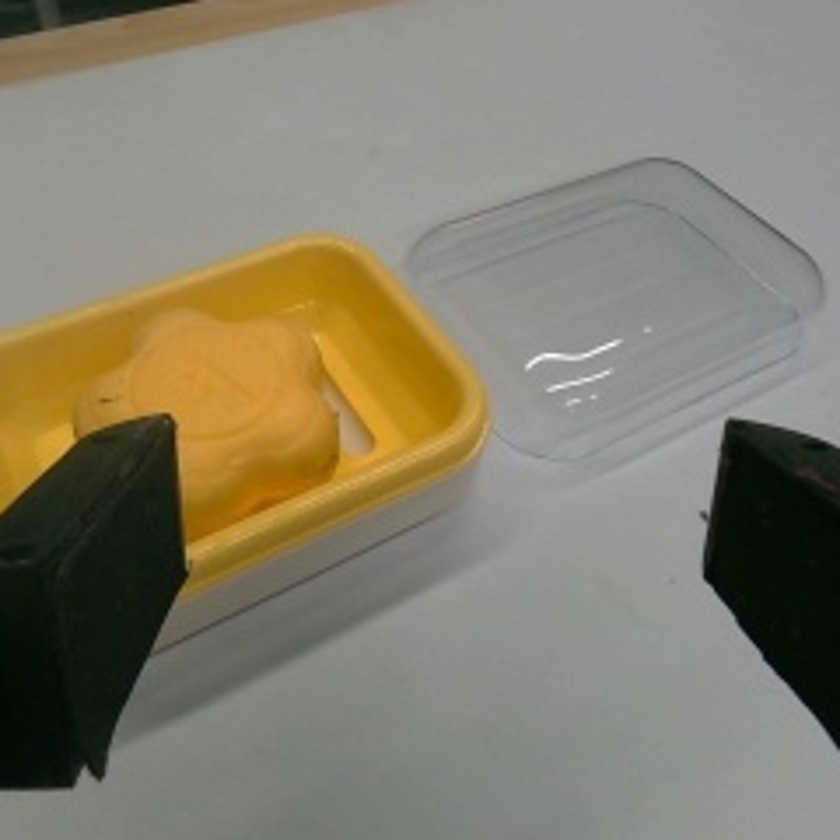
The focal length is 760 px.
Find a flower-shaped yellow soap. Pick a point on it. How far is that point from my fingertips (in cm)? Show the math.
Where the fingertips would meet: at (436, 471), depth ≈ 11.4 cm
Flower-shaped yellow soap: at (229, 376), depth ≈ 18.5 cm
Forward = object depth - fingertip depth = 18.5 - 11.4 = 7.1 cm
Right of the fingertips ≈ -4.4 cm
Down from the fingertips ≈ -1.8 cm
Straight-line distance = sqrt(forward^2 + right^2 + down^2) = sqrt(7.1^2 + (-4.4)^2 + (-1.8)^2) = 8.5 cm
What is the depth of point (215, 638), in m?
0.19
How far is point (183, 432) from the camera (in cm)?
17.4
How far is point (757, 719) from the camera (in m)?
0.18
